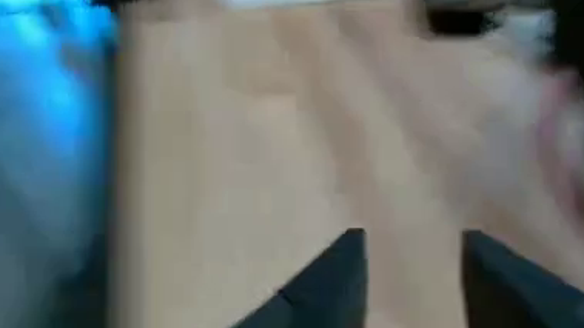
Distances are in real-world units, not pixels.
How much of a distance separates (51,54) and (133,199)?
17.2cm

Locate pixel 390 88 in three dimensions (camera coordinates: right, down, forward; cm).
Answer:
(6.4, -4.9, 31.8)

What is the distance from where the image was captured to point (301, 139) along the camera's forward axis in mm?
286

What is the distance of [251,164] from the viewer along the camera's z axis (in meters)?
0.273

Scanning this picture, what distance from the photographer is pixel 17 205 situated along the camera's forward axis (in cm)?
26.5

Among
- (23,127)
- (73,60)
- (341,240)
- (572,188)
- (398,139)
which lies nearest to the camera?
(341,240)

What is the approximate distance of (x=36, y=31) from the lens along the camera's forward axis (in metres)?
0.401

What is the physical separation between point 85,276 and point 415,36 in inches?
10.61

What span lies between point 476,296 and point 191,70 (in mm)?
293

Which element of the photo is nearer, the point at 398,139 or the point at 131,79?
the point at 398,139

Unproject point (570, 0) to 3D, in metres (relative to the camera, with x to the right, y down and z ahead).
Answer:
(0.092, -0.055, 0.154)

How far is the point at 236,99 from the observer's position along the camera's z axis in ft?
1.047

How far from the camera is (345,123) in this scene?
11.59 inches

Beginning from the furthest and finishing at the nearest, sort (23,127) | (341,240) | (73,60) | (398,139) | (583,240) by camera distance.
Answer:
(73,60) → (23,127) → (398,139) → (583,240) → (341,240)

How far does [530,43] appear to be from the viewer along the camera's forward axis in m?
0.352

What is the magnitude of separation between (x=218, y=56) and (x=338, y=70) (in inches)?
3.37

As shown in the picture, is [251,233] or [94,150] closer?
[251,233]

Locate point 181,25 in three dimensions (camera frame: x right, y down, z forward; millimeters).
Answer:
(-82, -105, 398)

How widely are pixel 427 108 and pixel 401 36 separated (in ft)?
0.306

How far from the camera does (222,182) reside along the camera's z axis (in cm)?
26.4

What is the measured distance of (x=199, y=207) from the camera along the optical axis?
0.252m

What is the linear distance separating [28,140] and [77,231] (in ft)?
0.278

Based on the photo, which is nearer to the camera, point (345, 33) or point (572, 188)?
point (572, 188)
